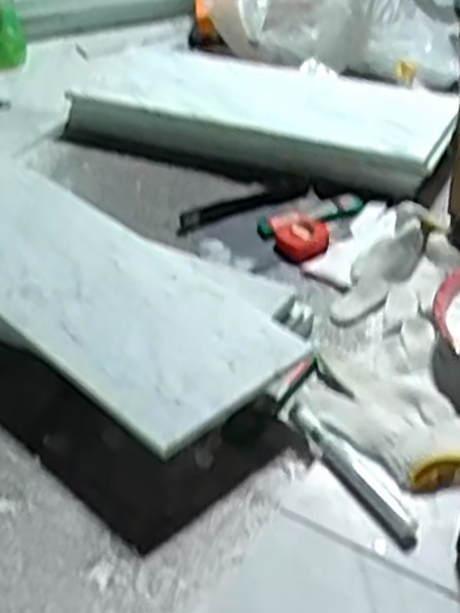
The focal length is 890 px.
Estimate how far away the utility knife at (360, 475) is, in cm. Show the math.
Edge pixels: (293, 404), (416, 541)
Real size parallel to the image plane ≈ 13.8 cm
Size in the image = √((416 − 293)² + (541 − 404)²) = 184 px
Distance = focal length × real size / size in the image = 890 × 13.8 / 184 = 66.8 cm
